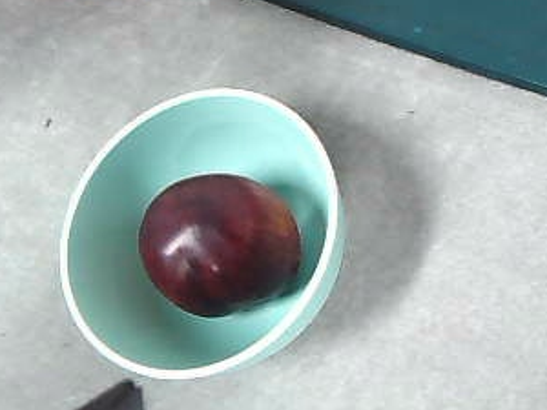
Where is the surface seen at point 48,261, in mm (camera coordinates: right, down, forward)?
(-110, 28, 423)

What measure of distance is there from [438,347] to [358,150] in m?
0.100

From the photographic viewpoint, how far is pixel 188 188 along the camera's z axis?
33.1 cm

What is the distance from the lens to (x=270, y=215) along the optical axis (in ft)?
1.098

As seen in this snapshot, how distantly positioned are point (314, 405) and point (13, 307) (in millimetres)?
166

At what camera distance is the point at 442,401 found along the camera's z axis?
1.064 feet

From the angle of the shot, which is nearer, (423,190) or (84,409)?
(84,409)

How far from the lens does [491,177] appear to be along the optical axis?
0.347m

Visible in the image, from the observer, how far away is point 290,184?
37.5 cm

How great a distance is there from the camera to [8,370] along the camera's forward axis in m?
0.410

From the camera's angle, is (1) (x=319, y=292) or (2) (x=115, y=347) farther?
(2) (x=115, y=347)

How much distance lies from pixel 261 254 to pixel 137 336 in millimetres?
69

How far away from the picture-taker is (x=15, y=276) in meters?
0.427

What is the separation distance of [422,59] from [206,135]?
0.348ft

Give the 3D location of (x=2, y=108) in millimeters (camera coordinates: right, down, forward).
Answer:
(-145, -53, 469)

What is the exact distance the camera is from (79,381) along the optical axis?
0.393 m

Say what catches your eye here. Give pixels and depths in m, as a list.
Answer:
- teal bowl (119,232): 0.375 m

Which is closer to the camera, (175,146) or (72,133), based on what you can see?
(175,146)
